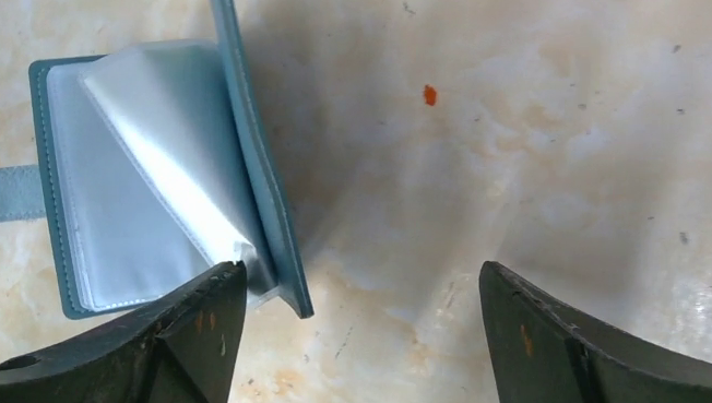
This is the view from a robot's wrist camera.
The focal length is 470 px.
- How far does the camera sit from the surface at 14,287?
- 27.6 cm.
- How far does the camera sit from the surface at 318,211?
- 18.5 cm.
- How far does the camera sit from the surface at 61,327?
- 25.9 cm.
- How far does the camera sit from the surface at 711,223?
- 13.0 cm.
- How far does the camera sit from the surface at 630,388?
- 6.2 cm.
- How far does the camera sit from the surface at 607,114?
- 14.0 cm.
